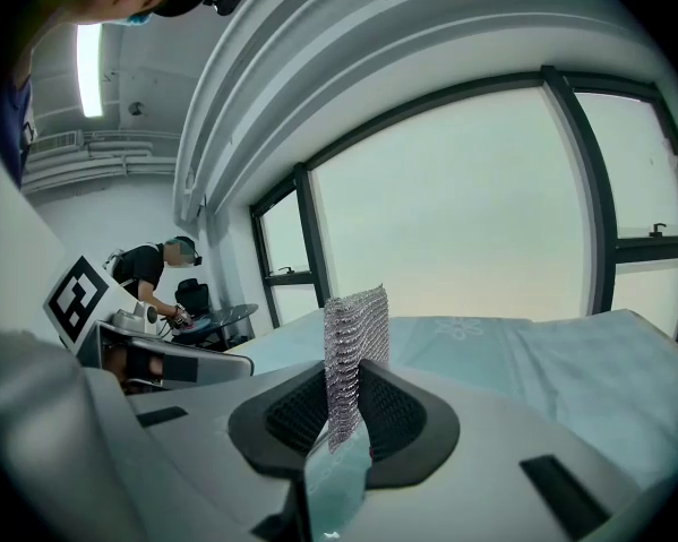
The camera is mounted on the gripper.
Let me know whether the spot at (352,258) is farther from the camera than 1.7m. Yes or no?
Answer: No
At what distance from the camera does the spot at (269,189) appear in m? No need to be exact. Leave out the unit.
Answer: 1.57
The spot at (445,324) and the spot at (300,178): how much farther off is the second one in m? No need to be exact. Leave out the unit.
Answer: 0.74
